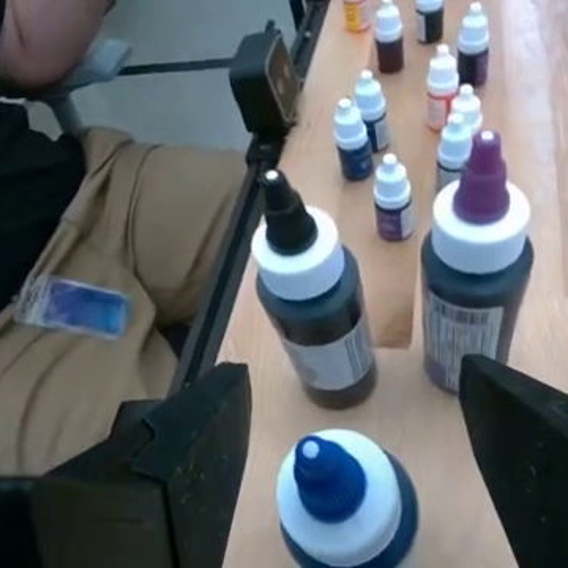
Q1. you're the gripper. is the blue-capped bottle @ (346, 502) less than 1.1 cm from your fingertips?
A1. Nope.

